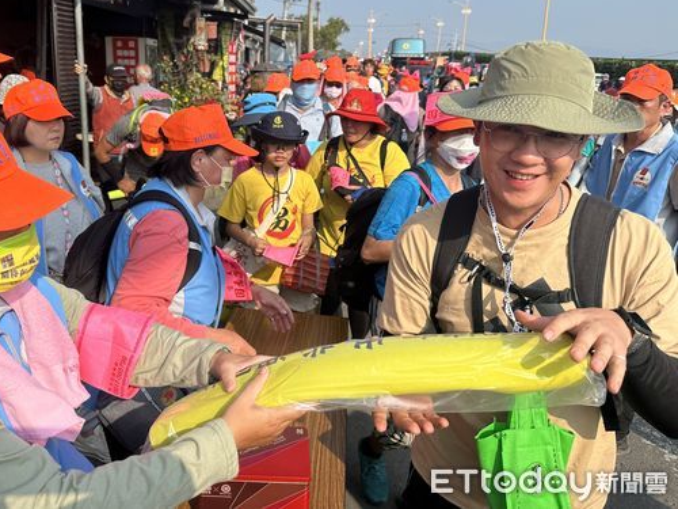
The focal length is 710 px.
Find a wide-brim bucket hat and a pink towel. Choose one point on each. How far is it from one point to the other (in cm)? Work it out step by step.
Wide-brim bucket hat: at (544, 92), depth ≈ 120.3 cm
Pink towel: at (6, 375), depth ≈ 112.0 cm
Difference in the image plane ≈ 98.8 cm
Depth difference = 120.3 - 112.0 = 8.3 cm
Distance = √(difference in the image plane² + depth difference²) = √(98.8² + 8.3²) = 99.1 cm
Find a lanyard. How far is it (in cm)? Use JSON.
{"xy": [510, 251], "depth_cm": 126.7}
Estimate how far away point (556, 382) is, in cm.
110.4
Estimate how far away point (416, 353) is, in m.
1.152
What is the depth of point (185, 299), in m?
1.688
